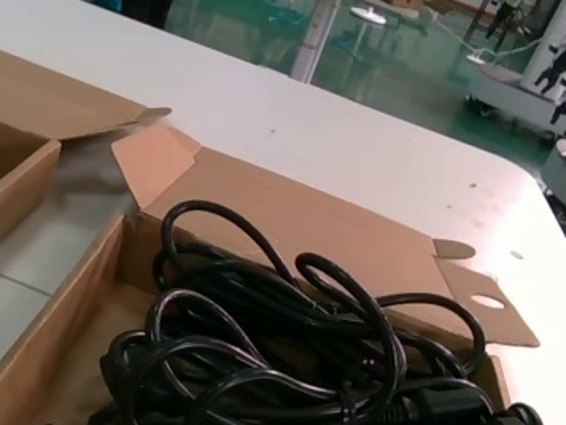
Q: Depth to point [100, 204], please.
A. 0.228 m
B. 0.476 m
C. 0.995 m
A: B
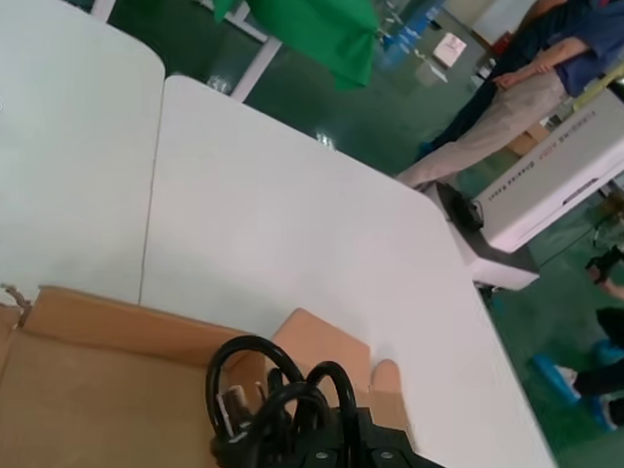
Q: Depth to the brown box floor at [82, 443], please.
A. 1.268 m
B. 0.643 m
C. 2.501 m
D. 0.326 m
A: D
